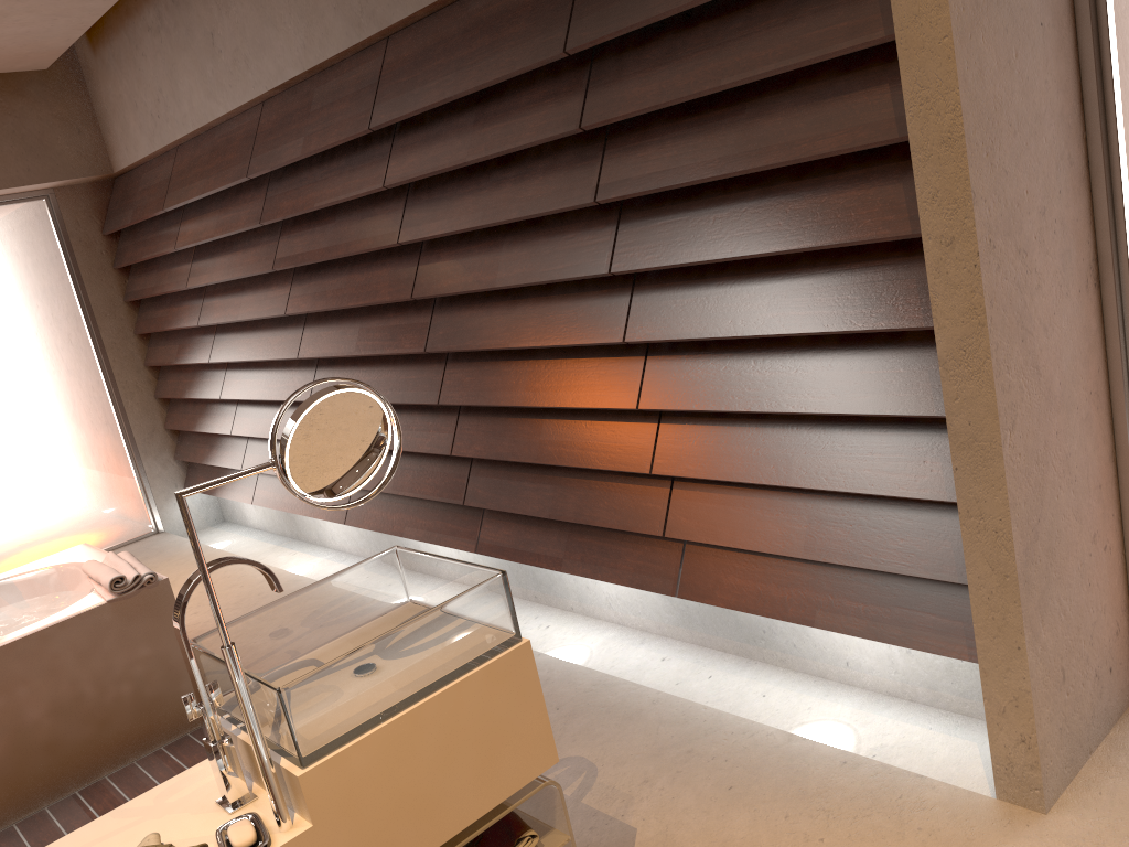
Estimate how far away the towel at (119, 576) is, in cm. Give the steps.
Opposite edges: (95, 590), (147, 567)
Actual size: about 18.1 cm
Apparent size = sqrt((147 - 95)^2 + (590 - 567)^2) = 57 px
Focal length: about 980 px
Distance from the camera = focal length * actual size / apparent size = 980 * 18.1 / 57 = 311.2 cm
